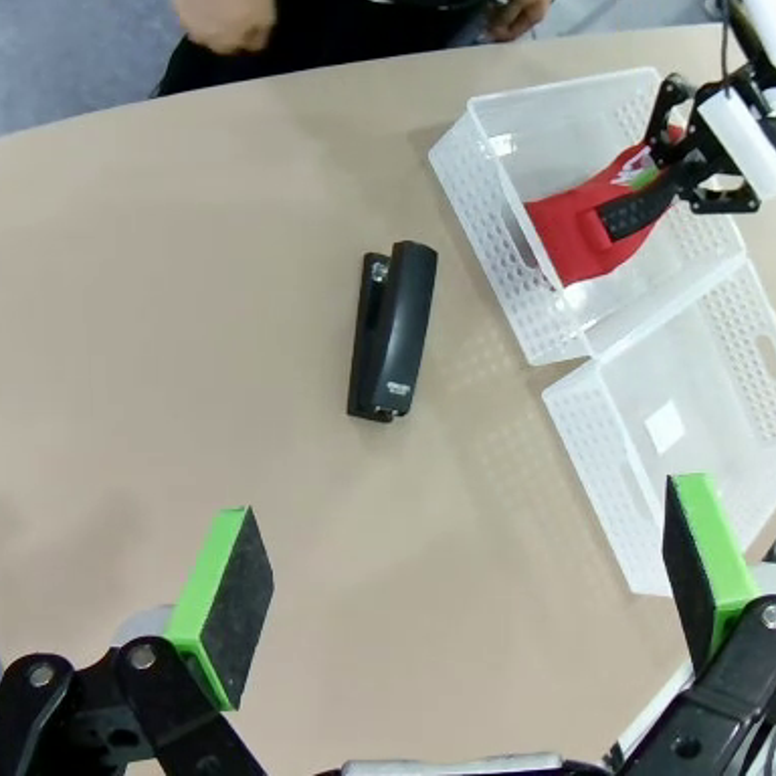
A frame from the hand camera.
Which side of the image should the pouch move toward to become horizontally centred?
left
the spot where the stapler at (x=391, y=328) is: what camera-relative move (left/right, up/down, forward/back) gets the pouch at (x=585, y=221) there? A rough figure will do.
left 6 inches, down 3 inches, back 2 inches
